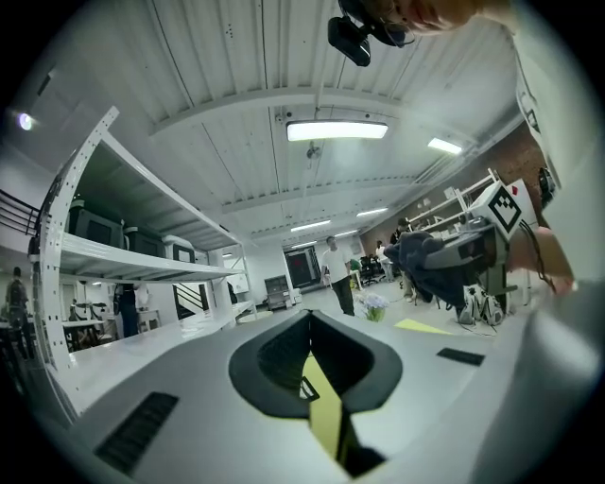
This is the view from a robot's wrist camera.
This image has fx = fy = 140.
(1) please estimate depth for the point at <275, 111>
A: 0.2 meters B: 1.2 meters C: 0.6 meters D: 0.3 meters
Solution: B
(2) Would you say the point at <307, 130> sits under 3 meters away from the camera?
A: Yes B: No
Solution: A
(3) Tell me how far into the scene the point at <318, 250> sits, measured from the camera.
A: 5.7 meters B: 3.3 meters C: 1.9 meters
Solution: A
